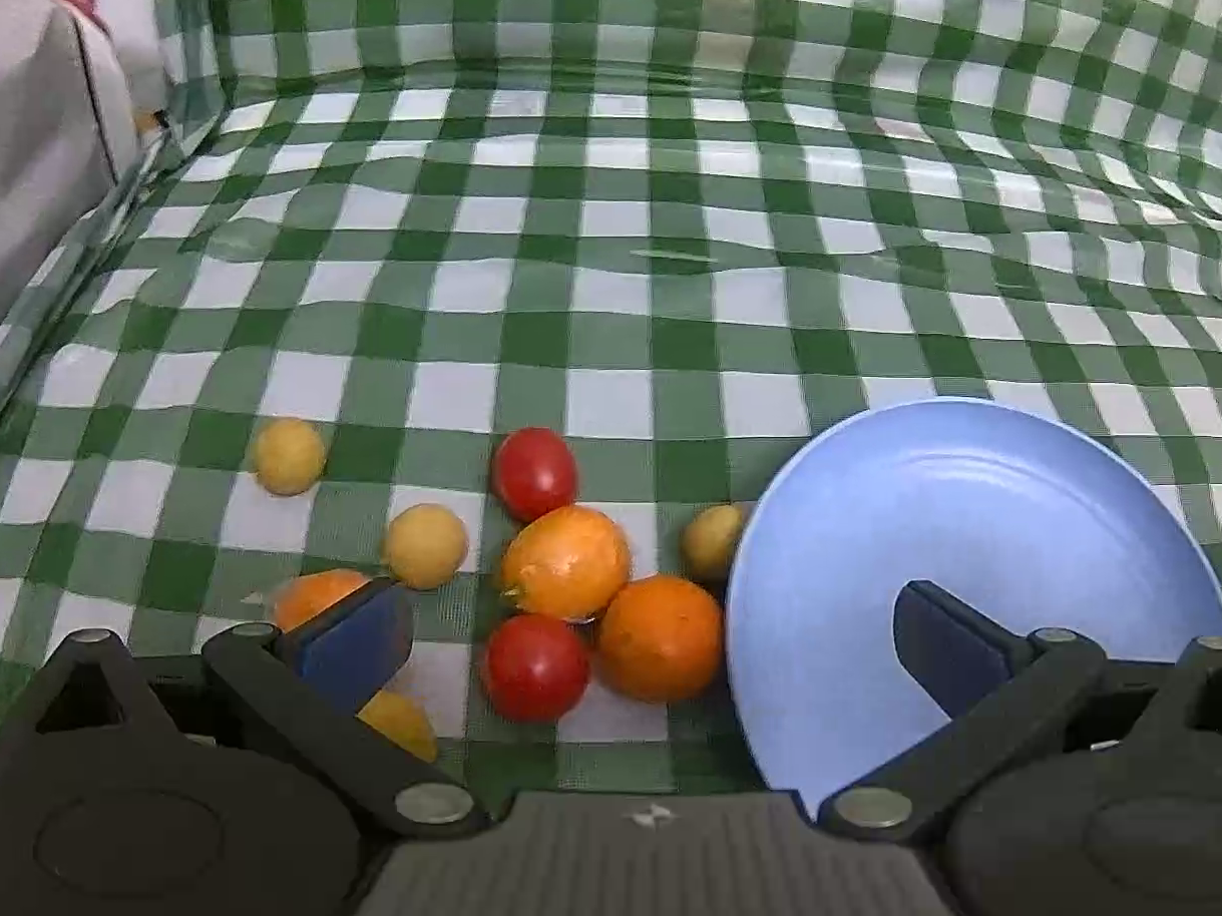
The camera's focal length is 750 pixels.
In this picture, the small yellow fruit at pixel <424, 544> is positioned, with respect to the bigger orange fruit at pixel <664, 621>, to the left.
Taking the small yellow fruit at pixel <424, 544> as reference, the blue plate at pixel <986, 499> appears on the right side in the photo.
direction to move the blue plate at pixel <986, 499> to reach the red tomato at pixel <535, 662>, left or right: left
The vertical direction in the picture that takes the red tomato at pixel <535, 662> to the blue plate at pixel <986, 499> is up.
